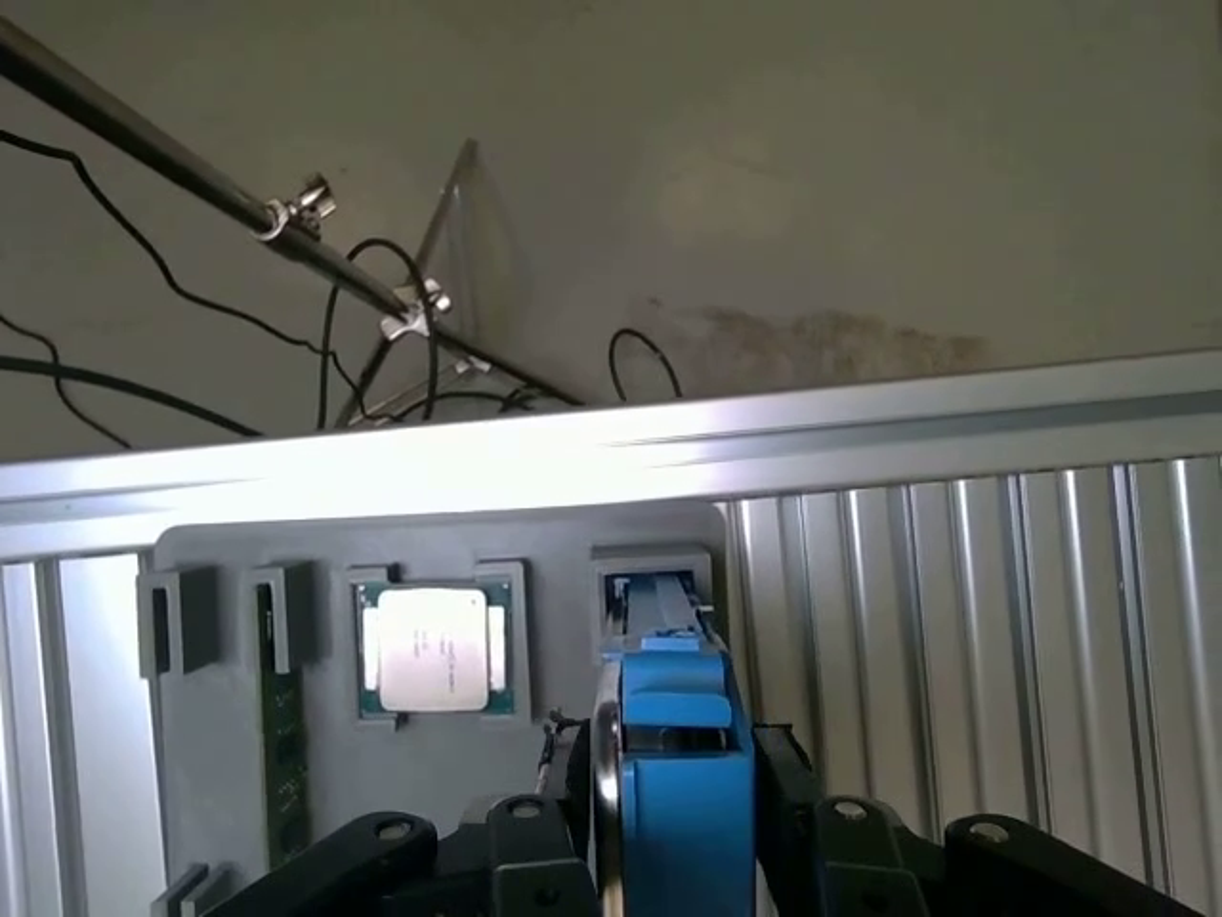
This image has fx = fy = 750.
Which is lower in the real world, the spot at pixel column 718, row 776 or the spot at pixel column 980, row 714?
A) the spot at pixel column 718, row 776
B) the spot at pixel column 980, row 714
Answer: B
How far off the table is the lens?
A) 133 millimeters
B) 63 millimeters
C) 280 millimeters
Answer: C
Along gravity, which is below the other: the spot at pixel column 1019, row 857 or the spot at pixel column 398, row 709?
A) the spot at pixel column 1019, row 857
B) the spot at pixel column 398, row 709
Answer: B
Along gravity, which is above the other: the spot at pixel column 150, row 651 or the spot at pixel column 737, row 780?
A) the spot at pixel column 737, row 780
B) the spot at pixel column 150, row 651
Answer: A
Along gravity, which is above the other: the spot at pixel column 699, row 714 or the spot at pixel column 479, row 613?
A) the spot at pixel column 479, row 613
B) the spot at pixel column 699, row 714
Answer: B
